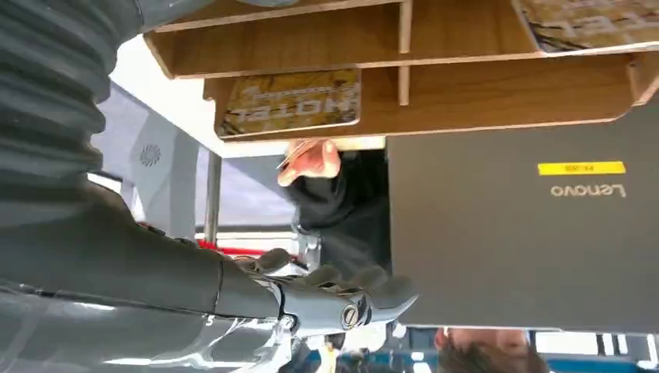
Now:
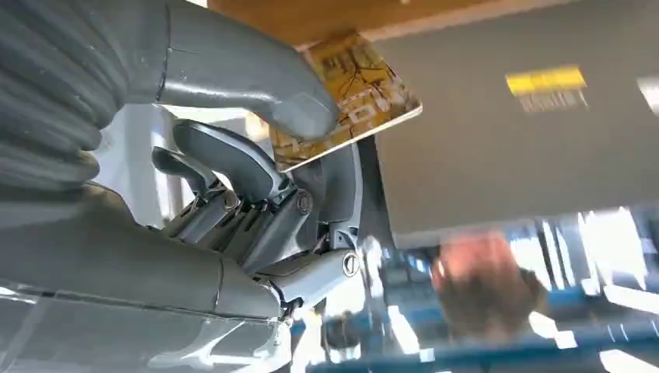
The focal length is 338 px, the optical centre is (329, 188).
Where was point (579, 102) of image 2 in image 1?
[617, 191]
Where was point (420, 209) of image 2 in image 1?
[426, 286]
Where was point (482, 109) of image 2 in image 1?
[507, 187]
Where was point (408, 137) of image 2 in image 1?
[424, 207]
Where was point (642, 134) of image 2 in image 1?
out of view
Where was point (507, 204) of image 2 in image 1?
[521, 296]
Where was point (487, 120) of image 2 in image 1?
[511, 200]
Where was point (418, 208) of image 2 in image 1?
[424, 285]
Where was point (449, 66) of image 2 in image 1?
[476, 137]
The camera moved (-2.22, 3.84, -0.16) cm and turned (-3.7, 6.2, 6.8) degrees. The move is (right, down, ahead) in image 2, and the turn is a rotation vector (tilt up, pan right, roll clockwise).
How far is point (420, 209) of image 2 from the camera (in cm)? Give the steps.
Same point in image 1: (426, 286)
Lens distortion: small
Without the rotation = (426, 286) rotated by (3.7, -6.2, -6.8) degrees = (395, 251)
Disparity in y = 251 - 209 = 42 px
Pixels from centre = 251 - 188 = 63 px
Depth = (focal length * move down - pixels from centre * move ahead) / disparity = (338 * 3.84 - 63 * (-0.16)) / 42 = (1297.92 - (-10.08)) / 42 = 1308 / 42 = 31.1 cm
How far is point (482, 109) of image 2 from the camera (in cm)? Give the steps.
Same point in image 1: (507, 187)
Lens distortion: small
Without the rotation = (507, 187) rotated by (3.7, -6.2, -6.8) degrees = (461, 148)
Disparity in y = 148 - 109 = 39 px
Pixels from centre = 148 - 188 = -40 px
Depth = (focal length * move down - pixels from centre * move ahead) / disparity = (338 * 3.84 - (-40) * (-0.16)) / 39 = (1297.92 - 6.4) / 39 = 1291.52 / 39 = 33.1 cm
